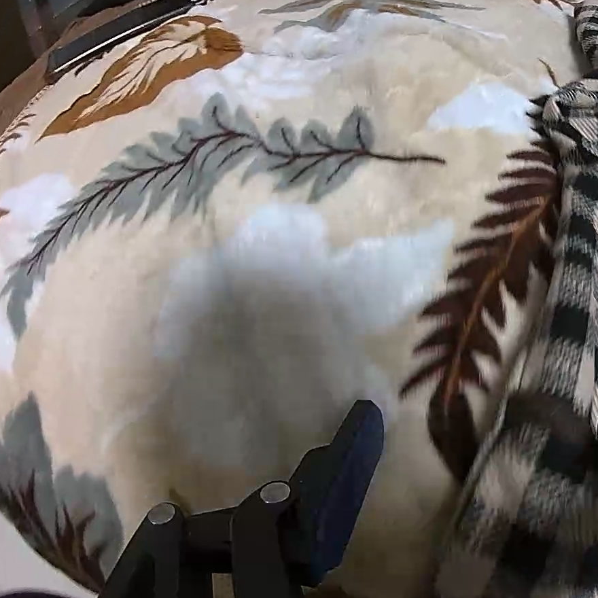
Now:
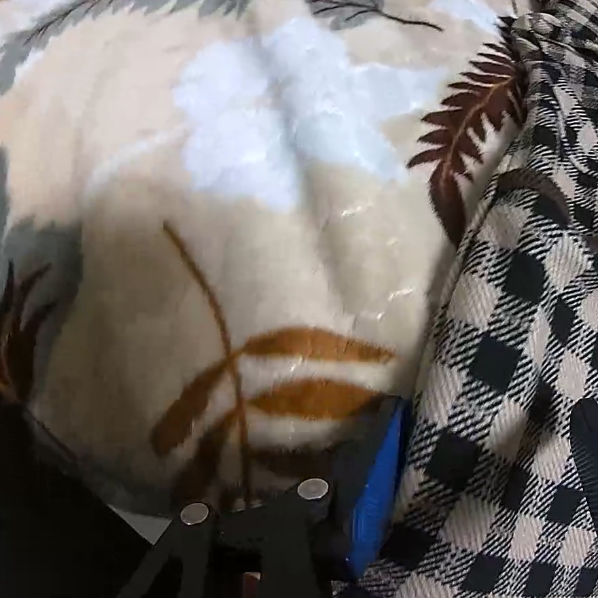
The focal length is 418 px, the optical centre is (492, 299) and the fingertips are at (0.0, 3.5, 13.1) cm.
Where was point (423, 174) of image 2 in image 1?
[420, 401]
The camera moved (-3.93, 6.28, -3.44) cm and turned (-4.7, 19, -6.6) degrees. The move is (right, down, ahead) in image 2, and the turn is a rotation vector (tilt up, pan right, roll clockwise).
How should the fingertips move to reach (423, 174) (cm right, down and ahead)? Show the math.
In image 1: (420, 401)
Lens distortion: small
With the camera's turn undone = (420, 401) rotated by (4.7, -19, 6.6) degrees = (254, 357)
Shift in y = 357 − 174 = 183 px
Pixels from centre = 357 − 299 = 58 px
Depth = (focal length × move down − pixels from centre × move ahead) ÷ shift = (418 × 6.28 − 58 × (-3.44)) ÷ 183 = (2625.04 − (-199.52)) ÷ 183 = 2824.56 ÷ 183 = 15.4 cm
Right of the camera ≈ -2.6 cm
Down from the camera ≈ -4.8 cm
Offset = (right, down, depth) − fingertips = (-2.6, -4.8, 15.4) − (0.0, 3.5, 13.1) = (-2.6, -8.3, 2.3) cm
Would closing now pinch that exact spot? no
